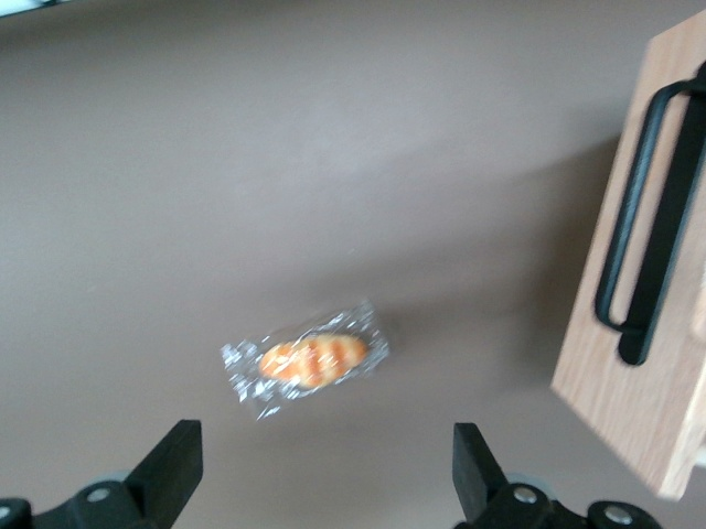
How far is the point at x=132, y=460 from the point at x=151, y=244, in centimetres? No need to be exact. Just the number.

29

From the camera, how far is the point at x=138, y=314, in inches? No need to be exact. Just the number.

21

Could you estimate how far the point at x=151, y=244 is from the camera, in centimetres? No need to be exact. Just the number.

53

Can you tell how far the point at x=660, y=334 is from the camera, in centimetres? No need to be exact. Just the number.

30

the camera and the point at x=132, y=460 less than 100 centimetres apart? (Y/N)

Y

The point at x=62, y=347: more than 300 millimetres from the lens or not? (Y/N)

Y

